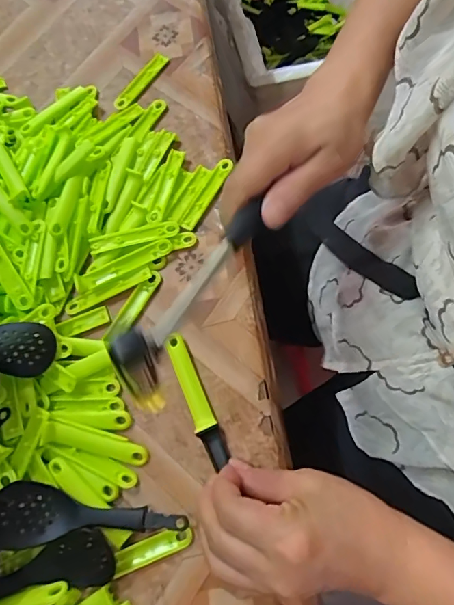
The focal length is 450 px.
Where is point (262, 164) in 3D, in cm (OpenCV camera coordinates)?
(2.2, -8.6, 27.2)

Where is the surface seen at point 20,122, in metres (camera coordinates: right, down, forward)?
(-0.197, -0.173, 0.420)

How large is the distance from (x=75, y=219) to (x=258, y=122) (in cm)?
18.6

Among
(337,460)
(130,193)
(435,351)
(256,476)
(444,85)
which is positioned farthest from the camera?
(337,460)

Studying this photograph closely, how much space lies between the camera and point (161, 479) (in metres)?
0.34

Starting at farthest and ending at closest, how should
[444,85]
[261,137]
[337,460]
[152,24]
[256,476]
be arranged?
[337,460], [152,24], [256,476], [261,137], [444,85]

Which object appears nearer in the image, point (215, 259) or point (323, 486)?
point (323, 486)

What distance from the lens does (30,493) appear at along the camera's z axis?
1.073ft

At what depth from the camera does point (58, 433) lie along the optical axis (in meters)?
0.34

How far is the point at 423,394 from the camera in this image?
36.8 cm

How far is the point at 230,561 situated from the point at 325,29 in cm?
129.0

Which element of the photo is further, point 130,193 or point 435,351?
point 130,193

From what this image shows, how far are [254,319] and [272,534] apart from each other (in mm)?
156

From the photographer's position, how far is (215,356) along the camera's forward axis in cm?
36.0

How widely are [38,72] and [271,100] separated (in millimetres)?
411

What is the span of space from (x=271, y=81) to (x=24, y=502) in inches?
25.58

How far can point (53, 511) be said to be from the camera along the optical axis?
32.7 centimetres

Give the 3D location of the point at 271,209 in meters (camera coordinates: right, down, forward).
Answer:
(0.028, -0.059, 0.278)

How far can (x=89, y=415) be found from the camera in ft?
1.14

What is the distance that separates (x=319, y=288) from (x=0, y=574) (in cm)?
36.7

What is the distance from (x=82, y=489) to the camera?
1.096 ft

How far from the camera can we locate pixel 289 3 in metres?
1.11
